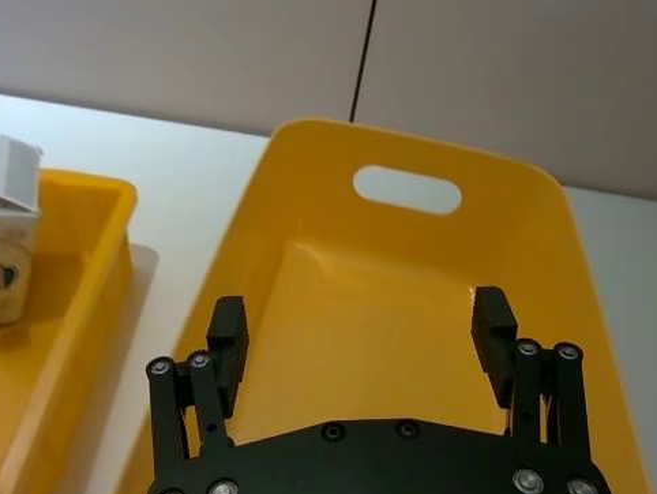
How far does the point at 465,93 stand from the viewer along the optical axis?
488 mm

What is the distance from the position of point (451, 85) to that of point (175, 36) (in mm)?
255

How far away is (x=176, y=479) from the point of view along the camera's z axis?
113mm

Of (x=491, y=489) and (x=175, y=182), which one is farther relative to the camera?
(x=175, y=182)

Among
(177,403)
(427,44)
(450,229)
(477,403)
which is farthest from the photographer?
(427,44)

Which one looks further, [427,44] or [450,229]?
[427,44]

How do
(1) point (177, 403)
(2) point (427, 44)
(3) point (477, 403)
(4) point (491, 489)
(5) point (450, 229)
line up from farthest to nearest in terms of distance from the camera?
(2) point (427, 44), (5) point (450, 229), (3) point (477, 403), (1) point (177, 403), (4) point (491, 489)

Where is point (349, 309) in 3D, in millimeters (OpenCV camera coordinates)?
(16, 47, 412)

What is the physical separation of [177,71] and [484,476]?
0.483m

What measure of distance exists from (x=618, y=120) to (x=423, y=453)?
18.71 inches

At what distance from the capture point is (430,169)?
1.252 feet

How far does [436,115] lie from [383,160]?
15.9 cm

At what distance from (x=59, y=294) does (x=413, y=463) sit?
33.6 cm

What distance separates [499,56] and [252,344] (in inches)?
12.53

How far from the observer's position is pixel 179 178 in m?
0.481

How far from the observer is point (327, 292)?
0.419 m

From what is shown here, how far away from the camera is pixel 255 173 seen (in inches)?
12.55

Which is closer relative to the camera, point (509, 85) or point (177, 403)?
point (177, 403)

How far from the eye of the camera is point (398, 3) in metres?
0.435

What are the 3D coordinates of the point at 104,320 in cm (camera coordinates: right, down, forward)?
(-14.2, 4.6, 34.2)

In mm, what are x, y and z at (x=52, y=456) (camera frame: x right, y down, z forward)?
(-144, 110, 285)

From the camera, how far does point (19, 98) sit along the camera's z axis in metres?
0.515

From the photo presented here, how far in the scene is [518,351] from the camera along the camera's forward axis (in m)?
0.154
